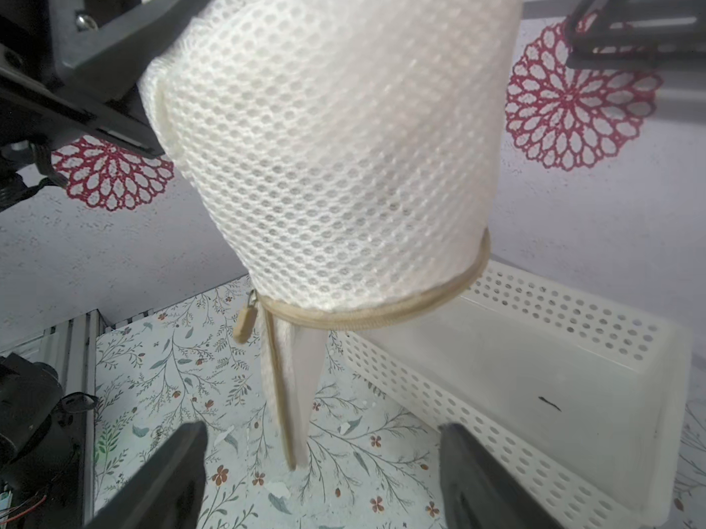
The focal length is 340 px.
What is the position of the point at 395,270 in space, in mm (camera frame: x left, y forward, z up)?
(-15, 130, -2)

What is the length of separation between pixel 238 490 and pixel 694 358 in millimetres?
613

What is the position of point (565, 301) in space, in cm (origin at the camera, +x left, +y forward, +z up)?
(-29.1, 50.0, -4.7)

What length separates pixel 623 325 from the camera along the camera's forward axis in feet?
1.530

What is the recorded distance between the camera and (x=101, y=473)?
387 mm

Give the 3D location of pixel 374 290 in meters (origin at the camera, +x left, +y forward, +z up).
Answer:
(-0.007, 0.132, -0.009)

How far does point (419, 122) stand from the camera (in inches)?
4.37

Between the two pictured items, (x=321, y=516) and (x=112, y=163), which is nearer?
(x=321, y=516)

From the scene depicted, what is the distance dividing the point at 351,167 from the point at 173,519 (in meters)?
0.100

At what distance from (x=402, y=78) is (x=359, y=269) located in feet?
0.204

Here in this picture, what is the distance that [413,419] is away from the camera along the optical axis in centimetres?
43.4

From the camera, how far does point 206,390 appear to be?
0.475m

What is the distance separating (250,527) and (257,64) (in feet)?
1.324

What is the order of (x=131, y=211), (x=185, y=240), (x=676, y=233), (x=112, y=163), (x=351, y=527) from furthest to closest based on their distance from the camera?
(x=185, y=240), (x=131, y=211), (x=112, y=163), (x=676, y=233), (x=351, y=527)

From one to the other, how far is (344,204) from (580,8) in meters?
0.460

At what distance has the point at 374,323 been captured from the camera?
13.4 centimetres

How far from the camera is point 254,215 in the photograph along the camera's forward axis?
0.124m

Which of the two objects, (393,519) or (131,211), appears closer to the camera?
(393,519)

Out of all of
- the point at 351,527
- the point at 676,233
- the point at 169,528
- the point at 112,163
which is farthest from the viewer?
the point at 112,163

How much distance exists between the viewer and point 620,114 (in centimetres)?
50.5

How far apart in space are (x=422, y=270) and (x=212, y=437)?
410mm

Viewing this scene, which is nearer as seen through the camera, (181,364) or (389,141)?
(389,141)

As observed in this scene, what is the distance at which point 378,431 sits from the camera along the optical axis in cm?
42.4
